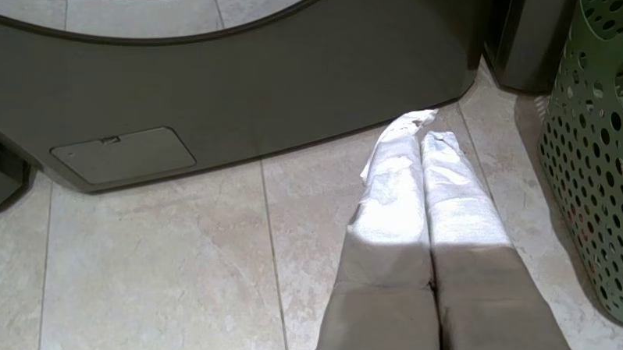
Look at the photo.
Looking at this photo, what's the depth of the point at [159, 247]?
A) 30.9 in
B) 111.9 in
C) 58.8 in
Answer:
A
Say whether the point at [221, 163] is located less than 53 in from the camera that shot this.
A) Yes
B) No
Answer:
A
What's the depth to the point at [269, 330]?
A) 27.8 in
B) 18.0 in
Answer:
A
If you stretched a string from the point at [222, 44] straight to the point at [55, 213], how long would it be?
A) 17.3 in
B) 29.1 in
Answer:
A
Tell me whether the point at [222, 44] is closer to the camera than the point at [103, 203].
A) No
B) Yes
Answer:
B
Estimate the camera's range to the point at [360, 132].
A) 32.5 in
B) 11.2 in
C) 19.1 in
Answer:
A
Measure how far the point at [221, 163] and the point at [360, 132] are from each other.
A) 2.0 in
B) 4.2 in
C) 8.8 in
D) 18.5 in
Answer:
C
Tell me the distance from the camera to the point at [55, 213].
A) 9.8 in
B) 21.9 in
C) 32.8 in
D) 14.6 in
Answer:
C
